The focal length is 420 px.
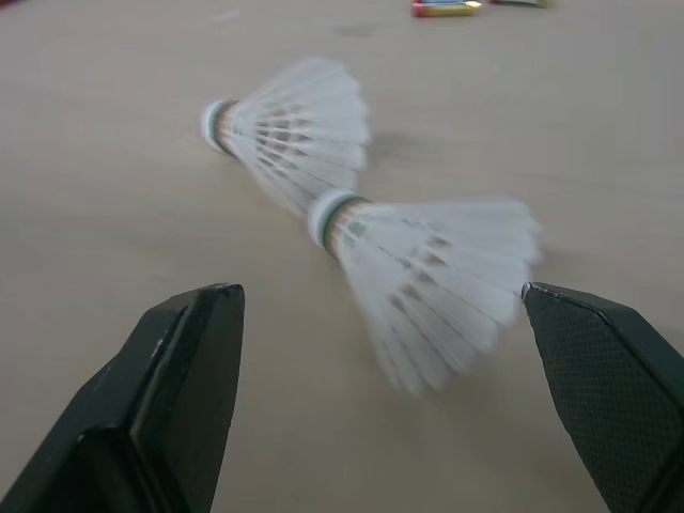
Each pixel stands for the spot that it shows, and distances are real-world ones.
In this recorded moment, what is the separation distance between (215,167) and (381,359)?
139 mm

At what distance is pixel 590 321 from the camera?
75 millimetres

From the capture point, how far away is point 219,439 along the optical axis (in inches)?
3.02

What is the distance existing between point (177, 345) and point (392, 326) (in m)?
0.07

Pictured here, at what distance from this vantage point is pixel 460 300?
119 millimetres

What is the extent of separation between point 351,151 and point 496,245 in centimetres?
8.7

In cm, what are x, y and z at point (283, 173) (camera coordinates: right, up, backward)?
(-2.8, 3.9, -18.9)

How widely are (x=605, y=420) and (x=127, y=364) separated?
0.08 metres

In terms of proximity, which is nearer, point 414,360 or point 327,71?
point 414,360

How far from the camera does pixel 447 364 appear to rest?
11.7 centimetres

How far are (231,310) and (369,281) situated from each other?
0.05 meters

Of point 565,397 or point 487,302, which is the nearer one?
point 565,397

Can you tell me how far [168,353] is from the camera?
63mm

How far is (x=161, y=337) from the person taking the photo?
0.07 metres

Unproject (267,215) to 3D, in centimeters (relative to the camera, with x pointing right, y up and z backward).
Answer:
(-3.5, 2.0, -18.9)

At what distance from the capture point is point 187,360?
0.211ft

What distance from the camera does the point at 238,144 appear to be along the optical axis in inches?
7.79

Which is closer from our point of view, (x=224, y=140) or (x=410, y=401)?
(x=410, y=401)

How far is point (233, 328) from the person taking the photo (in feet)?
0.29

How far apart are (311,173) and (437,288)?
3.62 inches

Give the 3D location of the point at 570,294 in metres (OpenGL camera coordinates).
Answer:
(0.047, -0.007, -0.087)

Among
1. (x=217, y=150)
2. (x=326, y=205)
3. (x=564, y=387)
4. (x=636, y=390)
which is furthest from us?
(x=217, y=150)

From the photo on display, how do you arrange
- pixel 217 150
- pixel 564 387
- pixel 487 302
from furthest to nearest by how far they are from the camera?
pixel 217 150
pixel 487 302
pixel 564 387
